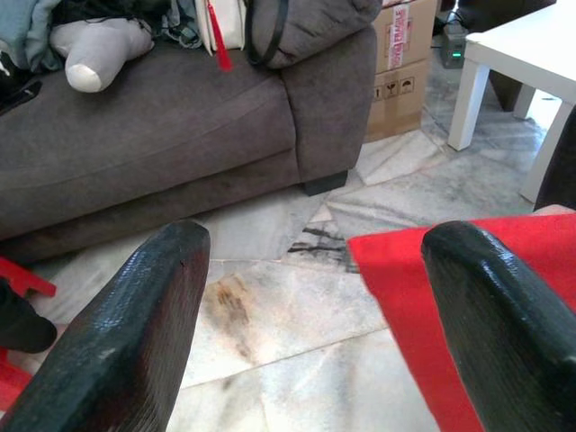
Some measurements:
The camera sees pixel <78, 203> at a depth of 83 centimeters.
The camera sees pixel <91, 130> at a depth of 77 centimeters.
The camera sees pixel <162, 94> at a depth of 78 centimeters.
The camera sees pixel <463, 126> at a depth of 107 centimeters.
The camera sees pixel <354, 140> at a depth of 97 centimeters.
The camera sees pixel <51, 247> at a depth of 93 centimeters.
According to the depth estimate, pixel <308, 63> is 79 centimeters from the camera.
